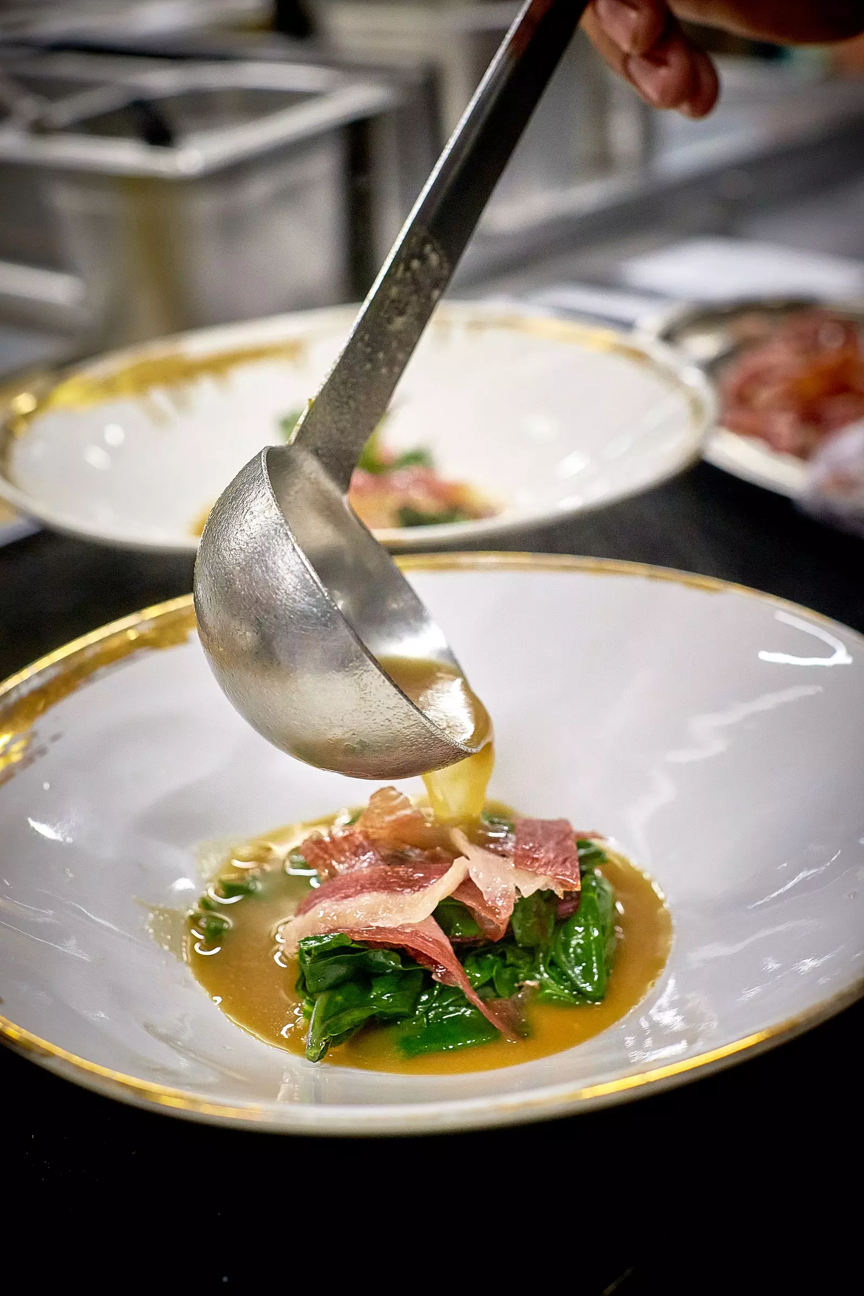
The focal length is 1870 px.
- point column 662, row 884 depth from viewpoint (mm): 519
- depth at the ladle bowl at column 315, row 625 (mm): 465
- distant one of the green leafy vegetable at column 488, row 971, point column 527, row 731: point column 527, row 731
